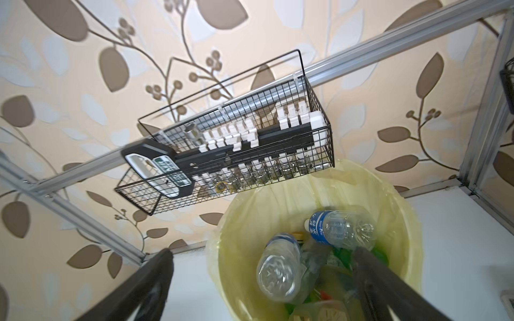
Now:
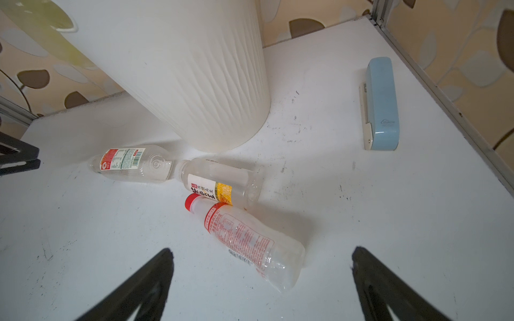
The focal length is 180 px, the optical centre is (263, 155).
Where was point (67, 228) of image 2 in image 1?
out of view
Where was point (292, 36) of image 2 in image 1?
hidden
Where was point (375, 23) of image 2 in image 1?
[469, 192]
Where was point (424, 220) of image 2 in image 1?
out of view
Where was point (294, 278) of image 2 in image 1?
out of view
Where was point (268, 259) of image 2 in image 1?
out of view
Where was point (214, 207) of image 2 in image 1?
out of view
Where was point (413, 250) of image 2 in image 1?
out of view
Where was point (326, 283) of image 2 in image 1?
out of view
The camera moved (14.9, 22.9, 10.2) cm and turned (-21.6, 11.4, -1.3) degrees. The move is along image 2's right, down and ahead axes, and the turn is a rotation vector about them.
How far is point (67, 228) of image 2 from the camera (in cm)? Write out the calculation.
Match in image 1: out of view, so can't triangulate
Depth ≈ 36.9 cm
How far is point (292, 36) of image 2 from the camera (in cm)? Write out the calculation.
Match in image 1: hidden, so can't triangulate
Depth ≈ 52.9 cm
